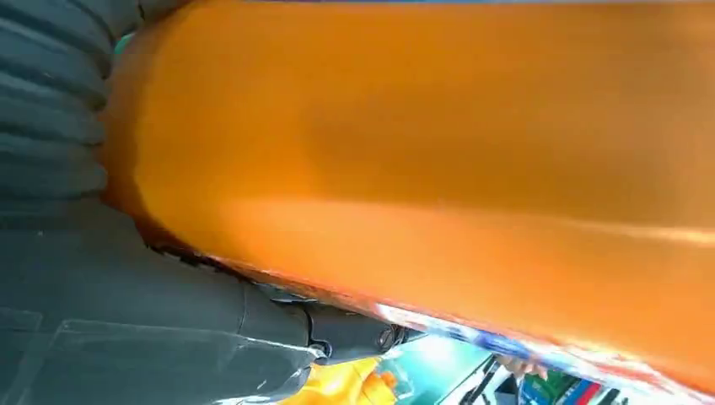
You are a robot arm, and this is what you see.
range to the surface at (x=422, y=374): 63.8 centimeters
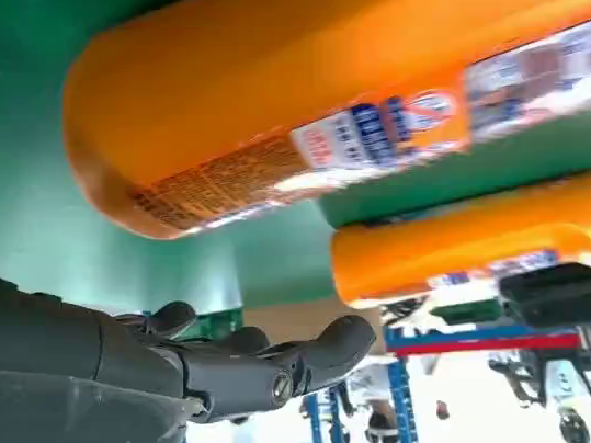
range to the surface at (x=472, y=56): 13.1 centimeters
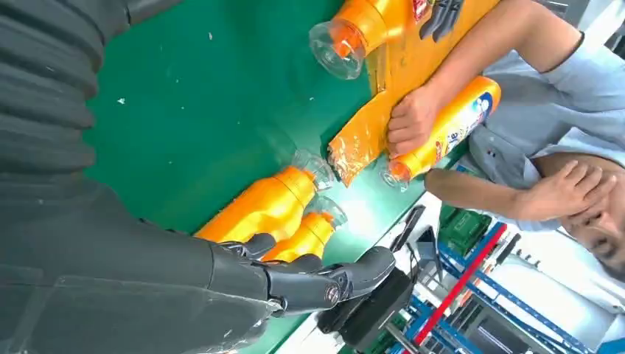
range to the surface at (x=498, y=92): 61.9 centimeters
